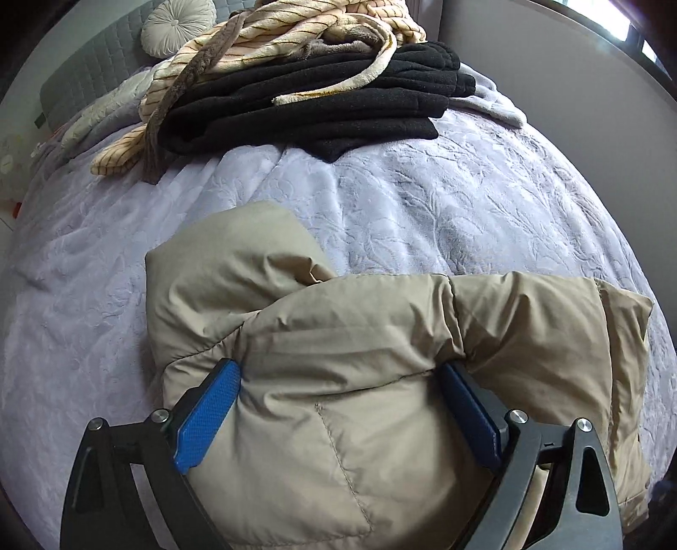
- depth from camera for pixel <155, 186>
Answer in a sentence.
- Its depth is about 28.9 centimetres.
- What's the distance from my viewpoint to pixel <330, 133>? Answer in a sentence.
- Its depth is about 26.8 centimetres.
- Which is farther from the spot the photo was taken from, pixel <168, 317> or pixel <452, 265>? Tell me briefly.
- Pixel <452, 265>, I'd say.
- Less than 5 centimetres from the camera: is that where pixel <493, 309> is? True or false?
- False
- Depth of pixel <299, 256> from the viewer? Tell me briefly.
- Somewhere near 13.2 centimetres.
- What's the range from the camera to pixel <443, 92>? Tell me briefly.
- Somewhere near 28.0 centimetres.
